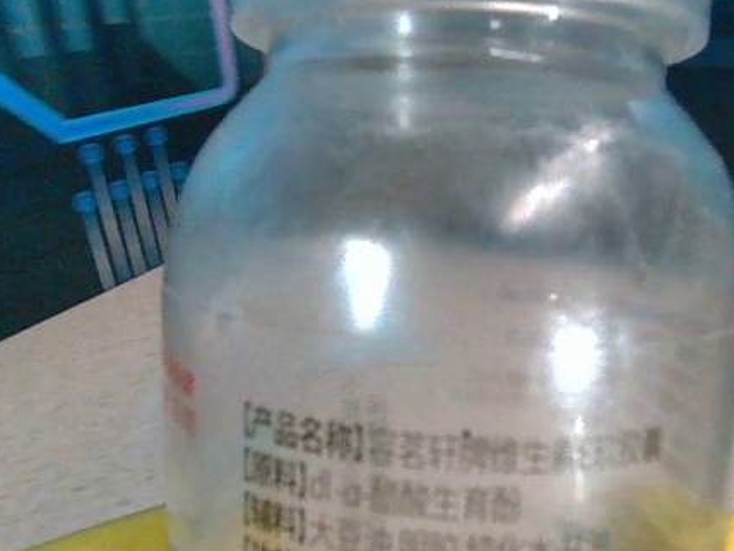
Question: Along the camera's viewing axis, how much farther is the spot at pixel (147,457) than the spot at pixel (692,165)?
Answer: It's 347 millimetres deeper.

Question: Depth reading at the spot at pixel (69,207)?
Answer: 602 millimetres.

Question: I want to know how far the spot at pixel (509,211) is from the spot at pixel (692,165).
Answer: Around 19 millimetres, point to point.

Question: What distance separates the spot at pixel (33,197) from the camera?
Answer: Roughly 573 millimetres.

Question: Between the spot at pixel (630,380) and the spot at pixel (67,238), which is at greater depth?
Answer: The spot at pixel (67,238) sits farther back.

